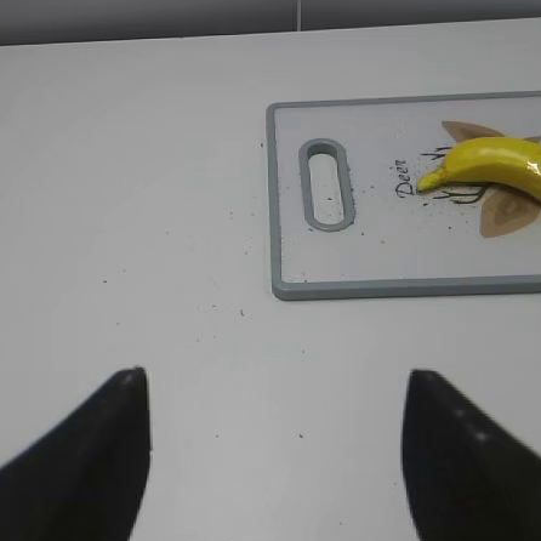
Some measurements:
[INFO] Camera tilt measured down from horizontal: 51 deg
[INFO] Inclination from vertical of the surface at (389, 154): 89 deg
